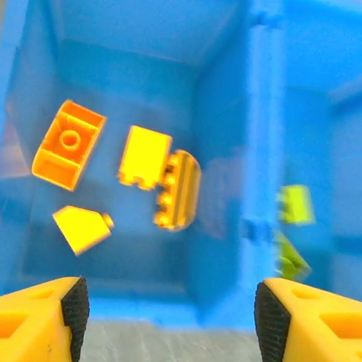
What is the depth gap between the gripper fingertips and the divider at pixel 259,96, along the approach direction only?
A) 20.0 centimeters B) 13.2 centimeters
B)
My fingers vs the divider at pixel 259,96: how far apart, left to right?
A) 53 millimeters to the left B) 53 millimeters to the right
B)
